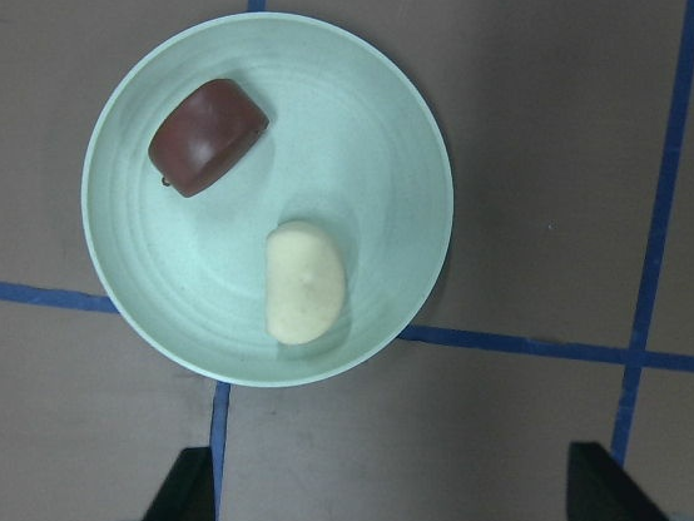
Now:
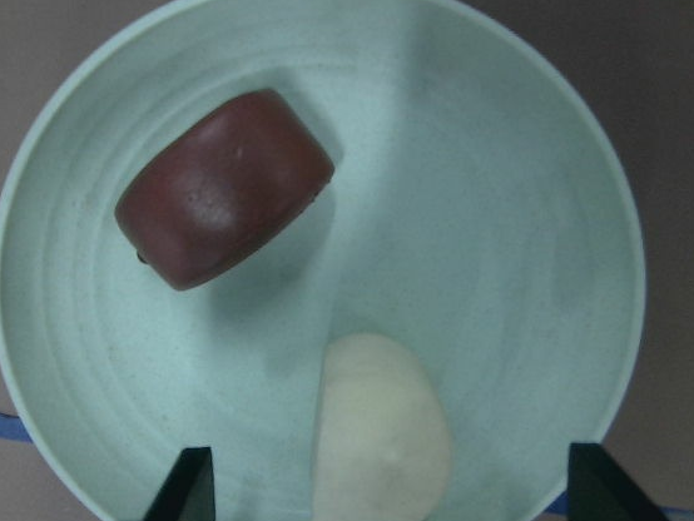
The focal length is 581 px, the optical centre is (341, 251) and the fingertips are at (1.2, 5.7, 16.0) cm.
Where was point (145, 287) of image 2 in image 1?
[168, 206]
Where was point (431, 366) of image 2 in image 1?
[342, 244]
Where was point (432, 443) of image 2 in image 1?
[331, 272]
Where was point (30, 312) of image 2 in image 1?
[103, 220]
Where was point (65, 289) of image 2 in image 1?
[122, 207]
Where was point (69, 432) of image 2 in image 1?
[126, 291]
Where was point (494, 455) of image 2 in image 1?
[384, 296]
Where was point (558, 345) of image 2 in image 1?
[416, 223]
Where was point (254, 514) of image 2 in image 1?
[240, 346]
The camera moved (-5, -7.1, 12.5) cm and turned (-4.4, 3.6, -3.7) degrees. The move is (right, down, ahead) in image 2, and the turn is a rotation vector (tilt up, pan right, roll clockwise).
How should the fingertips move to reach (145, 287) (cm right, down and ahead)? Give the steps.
Same point in image 1: (168, 206)
Lens distortion: small
With the camera's turn undone = (168, 206) rotated by (4.4, -3.6, 3.7) degrees = (130, 147)
Parallax in y = 147 − 287 = -140 px
Pixels from centre = 147 − 251 = -104 px
Depth = (focal length × move down − pixels from centre × move ahead) / parallax = (581 × (-7.1) − (-104) × 12.5) / (-140) = (-4125.1 − (-1300)) / (-140) = -2825.1 / (-140) = 20.2 cm
Right of the camera = (x − centre x) × depth / focal length = (145 − 341) × 20.2 / 581 = -6.8 cm
Down from the camera = (y − centre y) × depth / focal length = (287 − 251) × 20.2 / 581 = 1.3 cm
Offset = (right, down, depth) − fingertips = (-6.8, 1.3, 20.2) − (1.2, 5.7, 16.0) = (-8.0, -4.4, 4.2) cm
Between the fingers? no
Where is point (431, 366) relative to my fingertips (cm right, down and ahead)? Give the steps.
Same point in image 1: (342, 244)
Lens distortion: small
With the camera's turn undone = (342, 244) rotated by (4.4, -3.6, 3.7) degrees = (307, 198)
Parallax in y = 198 − 366 = -168 px
Pixels from centre = 198 − 251 = -53 px
Depth = (focal length × move down − pixels from centre × move ahead) / parallax = (581 × (-7.1) − (-53) × 12.5) / (-168) = (-4125.1 − (-662.5)) / (-168) = -3462.6 / (-168) = 20.6 cm
Right of the camera = (x − centre x) × depth / focal length = (431 − 341) × 20.6 / 581 = 3.2 cm
Down from the camera = (y − centre y) × depth / focal length = (366 − 251) × 20.6 / 581 = 4.1 cm
Offset = (right, down, depth) − fingertips = (3.2, 4.1, 20.6) − (1.2, 5.7, 16.0) = (2.0, -1.6, 4.6) cm
Between the fingers? no
